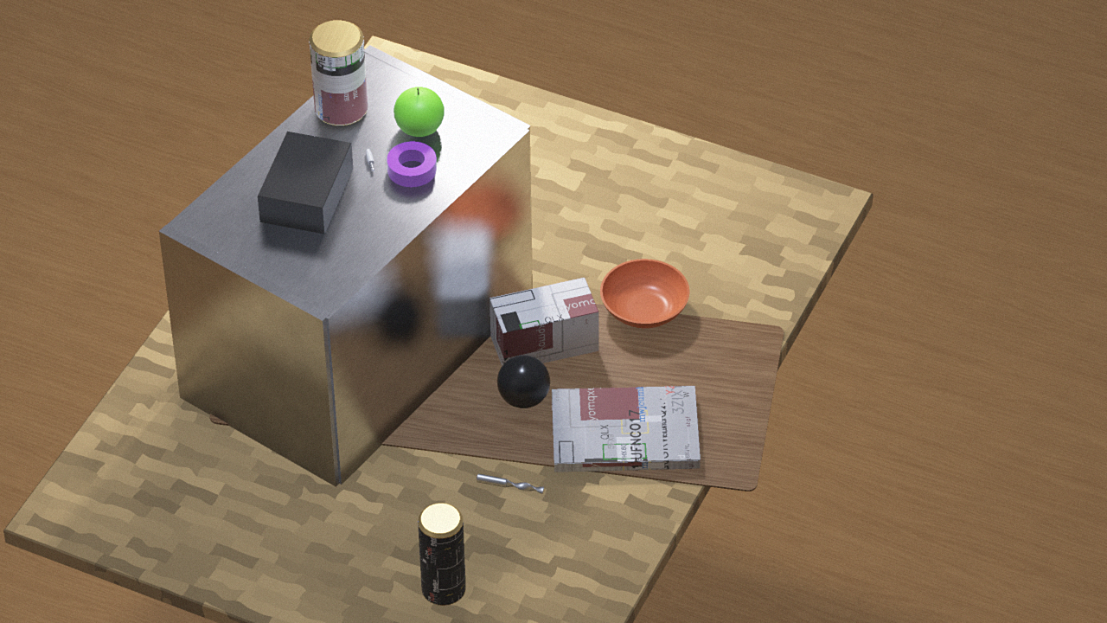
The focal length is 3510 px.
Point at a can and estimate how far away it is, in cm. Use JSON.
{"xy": [442, 554], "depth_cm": 411.2}
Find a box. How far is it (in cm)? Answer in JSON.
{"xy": [546, 322], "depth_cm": 440.0}
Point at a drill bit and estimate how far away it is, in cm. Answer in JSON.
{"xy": [507, 483], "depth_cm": 430.8}
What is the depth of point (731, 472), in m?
4.324
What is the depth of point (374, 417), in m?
4.313
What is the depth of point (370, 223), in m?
4.209
